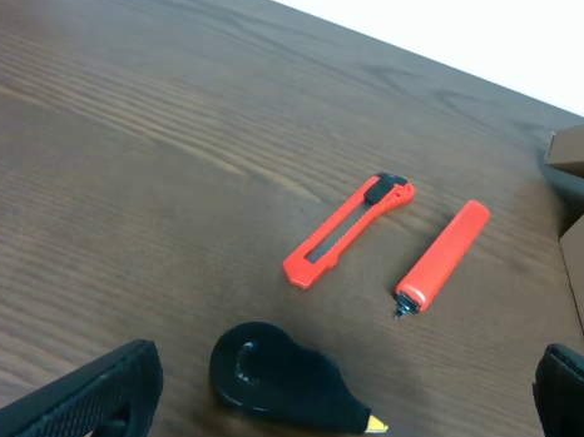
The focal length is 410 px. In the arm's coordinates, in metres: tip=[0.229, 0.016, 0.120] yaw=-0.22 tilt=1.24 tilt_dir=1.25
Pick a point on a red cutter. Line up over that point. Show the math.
Red cutter: at (386, 190)
Going straight down, the gripper lands: below the image
Error right in the image ≈ 0.065 m
Error up in the image ≈ 0.202 m
Image right, in the arm's axes = (cos(yaw), sin(yaw)) = (cos(-0.22), sin(-0.22)) = (0.976, -0.218)
Image up, in the arm's axes = (-sin(yaw), cos(yaw)) = (0.218, 0.976)
Move = error right × image right + error up × image up = 0.065 × (0.976, -0.218) + 0.202 × (0.218, 0.976) = (0.107, 0.183) m
Goal = tip + move = (0.229, 0.016) + (0.107, 0.183) = (0.336, 0.199) m
Distance to move = √(0.107² + 0.183²) = 0.212 m
Lined up before moving (within 0.02 m)? 0.212 ≥ 0.02, so no
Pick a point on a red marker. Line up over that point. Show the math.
Red marker: at (422, 282)
Going straight down, the gripper lands: below the image
Error right in the image ≈ 0.079 m
Error up in the image ≈ 0.109 m
Image right, in the arm's axes = (cos(yaw), sin(yaw)) = (cos(-0.22), sin(-0.22)) = (0.976, -0.218)
Image up, in the arm's axes = (-sin(yaw), cos(yaw)) = (0.218, 0.976)
Move = error right × image right + error up × image up = 0.079 × (0.976, -0.218) + 0.109 × (0.218, 0.976) = (0.101, 0.089) m
Goal = tip + move = (0.229, 0.016) + (0.101, 0.089) = (0.330, 0.105) m
Distance to move = √(0.101² + 0.089²) = 0.135 m
Lined up before moving (within 0.02 m)? 0.135 ≥ 0.02, so no
